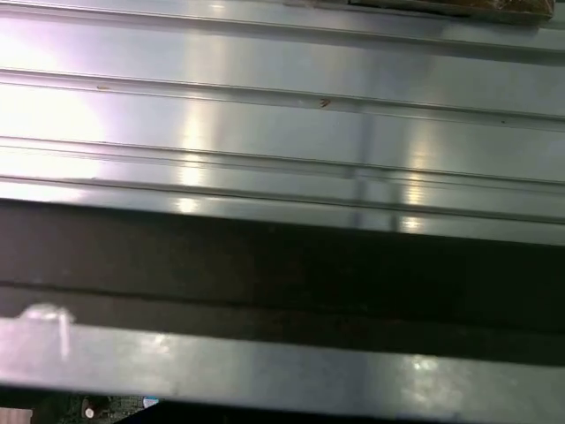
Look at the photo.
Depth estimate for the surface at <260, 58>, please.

21.3 cm

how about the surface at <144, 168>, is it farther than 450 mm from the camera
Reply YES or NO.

NO

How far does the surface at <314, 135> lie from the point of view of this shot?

21.7 cm

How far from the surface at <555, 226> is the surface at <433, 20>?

15.1 cm

